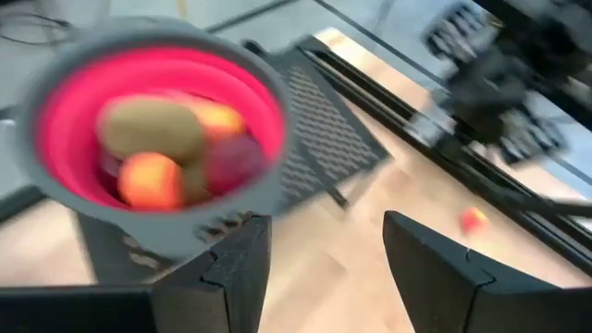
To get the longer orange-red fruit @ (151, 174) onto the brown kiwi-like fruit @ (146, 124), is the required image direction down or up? Up.
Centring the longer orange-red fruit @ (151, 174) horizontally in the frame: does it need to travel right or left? Right.
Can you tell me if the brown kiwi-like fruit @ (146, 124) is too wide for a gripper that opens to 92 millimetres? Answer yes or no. No.
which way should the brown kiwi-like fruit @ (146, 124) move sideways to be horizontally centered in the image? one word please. Right.
